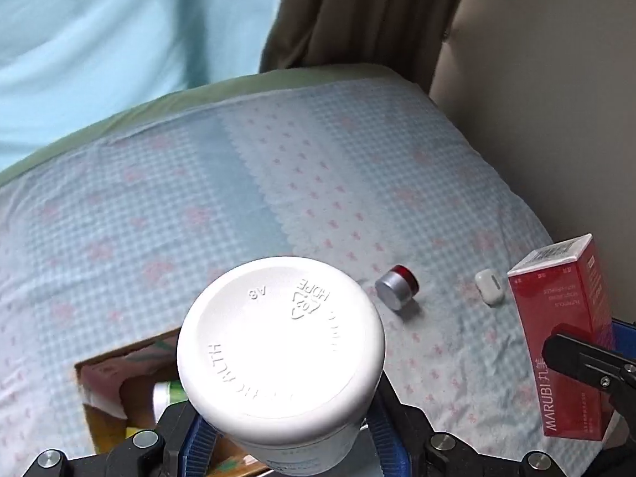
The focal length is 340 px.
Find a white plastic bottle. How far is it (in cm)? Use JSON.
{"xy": [282, 347], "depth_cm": 7.1}
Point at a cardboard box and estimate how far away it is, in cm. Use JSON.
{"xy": [102, 394], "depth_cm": 34.5}
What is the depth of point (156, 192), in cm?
52.6
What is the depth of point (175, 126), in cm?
58.6
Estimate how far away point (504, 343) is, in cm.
47.3
